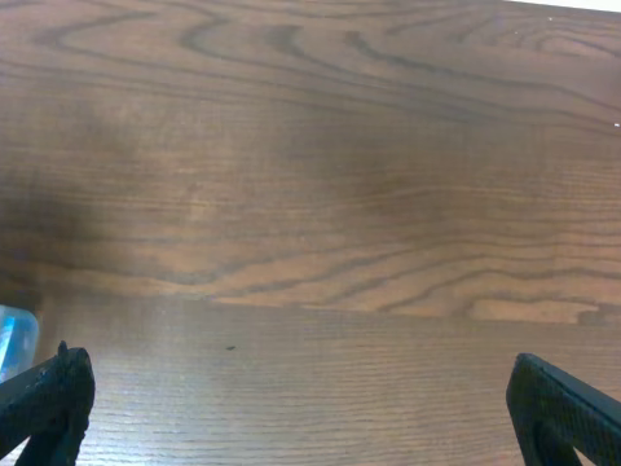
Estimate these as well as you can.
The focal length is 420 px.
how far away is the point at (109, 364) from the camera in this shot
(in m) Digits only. 0.333
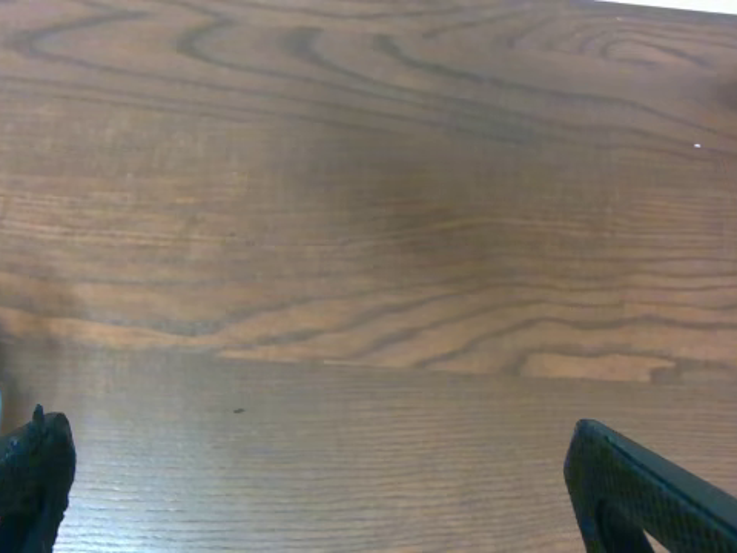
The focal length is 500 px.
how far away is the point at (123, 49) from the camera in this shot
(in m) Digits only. 0.395
